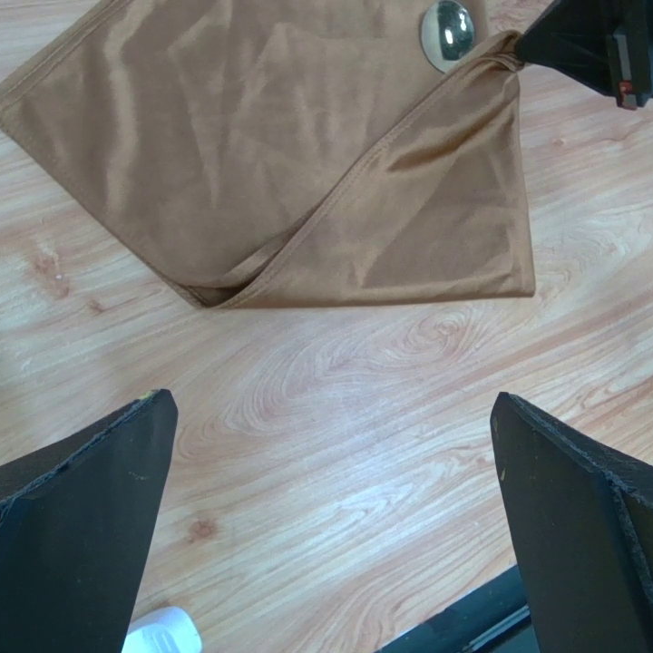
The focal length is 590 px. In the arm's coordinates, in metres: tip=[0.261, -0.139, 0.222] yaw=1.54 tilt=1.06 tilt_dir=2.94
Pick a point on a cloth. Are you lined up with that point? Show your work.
Cloth: at (252, 128)
Where the gripper would land if it went straight down: (234, 417)
Gap right in the picture ~ 0.004 m
Gap up in the picture ~ 0.183 m
Picture right, in the arm's axes = (cos(yaw), sin(yaw)) = (cos(1.54), sin(1.54)) = (0.031, 1.000)
Picture up, in the arm's axes = (-sin(yaw), cos(yaw)) = (-1.000, 0.031)
Move = gap right * picture right + gap up * picture up = 0.004 * (0.031, 1.000) + 0.183 * (-1.000, 0.031) = (-0.183, 0.010) m
Goal = tip + move = (0.261, -0.139) + (-0.183, 0.010) = (0.078, -0.129) m
Length of the move = sqrt((-0.183)**2 + 0.010**2) = 0.183 m
Lined up (within 0.02 m)? 0.183 >= 0.02, so no
